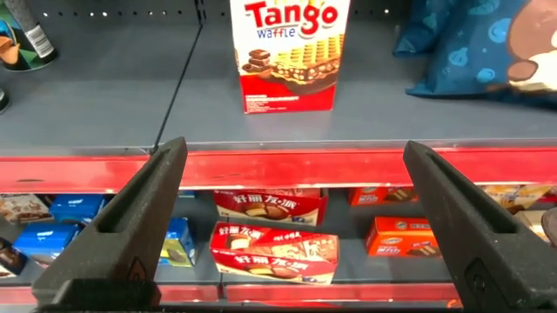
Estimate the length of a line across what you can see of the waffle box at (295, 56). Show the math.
Real span ~ 9.6 cm
Endpoints: (235, 56), (341, 56)
Apparent span = 341 - 235 = 106 px
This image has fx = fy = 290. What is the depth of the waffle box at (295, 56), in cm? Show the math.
Depth = focal length * real span / apparent span = 290 * 9.6 / 106 = 26.3 cm
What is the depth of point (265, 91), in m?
0.280
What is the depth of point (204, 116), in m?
0.301
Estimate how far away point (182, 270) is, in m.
0.593
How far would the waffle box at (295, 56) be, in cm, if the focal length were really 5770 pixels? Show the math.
Depth = focal length * real span / apparent span = 5770 * 9.6 / 106 = 522.6 cm
